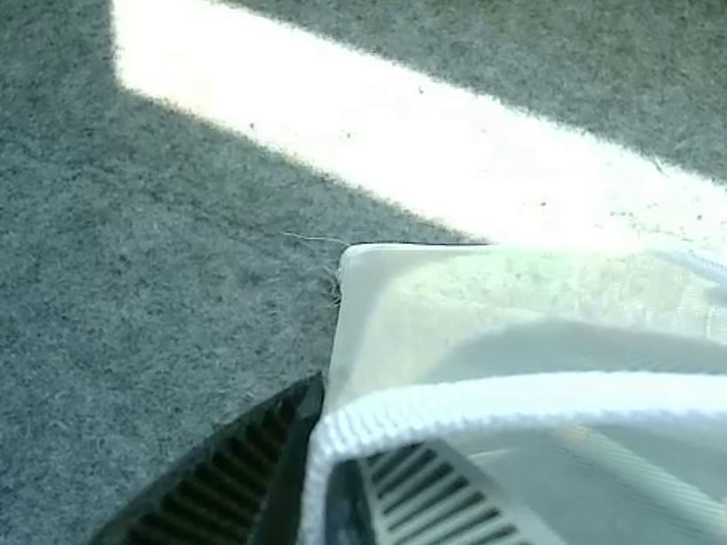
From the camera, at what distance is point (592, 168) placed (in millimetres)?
306

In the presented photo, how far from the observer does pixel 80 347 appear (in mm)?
278

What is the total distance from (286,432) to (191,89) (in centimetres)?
22.7

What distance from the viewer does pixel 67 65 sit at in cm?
31.1

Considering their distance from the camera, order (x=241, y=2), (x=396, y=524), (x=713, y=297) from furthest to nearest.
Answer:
1. (x=241, y=2)
2. (x=713, y=297)
3. (x=396, y=524)

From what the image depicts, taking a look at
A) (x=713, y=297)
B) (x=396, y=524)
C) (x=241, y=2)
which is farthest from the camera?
(x=241, y=2)

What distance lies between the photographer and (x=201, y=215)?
0.969ft

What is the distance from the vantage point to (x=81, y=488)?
264 millimetres

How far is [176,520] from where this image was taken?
0.10 metres

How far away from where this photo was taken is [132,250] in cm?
29.0

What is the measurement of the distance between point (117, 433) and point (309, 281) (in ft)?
0.32

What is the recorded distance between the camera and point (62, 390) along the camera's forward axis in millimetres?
273

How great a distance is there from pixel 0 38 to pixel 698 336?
323mm

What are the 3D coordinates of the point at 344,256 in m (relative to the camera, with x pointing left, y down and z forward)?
(0.008, -0.006, 0.291)

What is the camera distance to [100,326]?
281 mm

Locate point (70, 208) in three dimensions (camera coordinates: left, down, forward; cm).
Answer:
(12.3, -2.7, 29.3)

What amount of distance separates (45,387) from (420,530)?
222mm

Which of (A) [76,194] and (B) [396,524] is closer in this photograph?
(B) [396,524]

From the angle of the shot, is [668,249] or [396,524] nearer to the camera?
[396,524]

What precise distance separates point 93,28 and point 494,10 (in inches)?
7.11

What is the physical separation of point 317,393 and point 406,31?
23.0 centimetres

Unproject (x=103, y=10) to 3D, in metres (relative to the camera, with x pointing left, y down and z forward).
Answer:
(0.117, -0.118, 0.319)

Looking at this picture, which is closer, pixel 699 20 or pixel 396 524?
pixel 396 524
